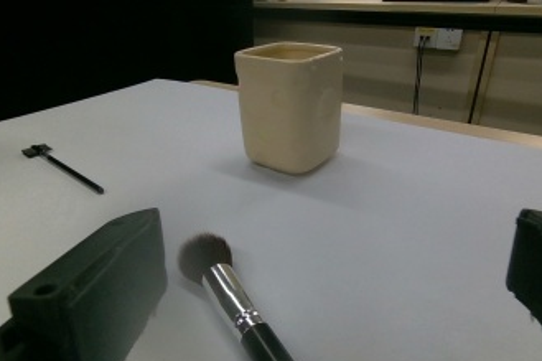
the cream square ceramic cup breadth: 94 millimetres
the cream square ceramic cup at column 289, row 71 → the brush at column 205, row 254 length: 163 millimetres
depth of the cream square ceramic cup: 293 millimetres
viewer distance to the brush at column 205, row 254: 220 millimetres
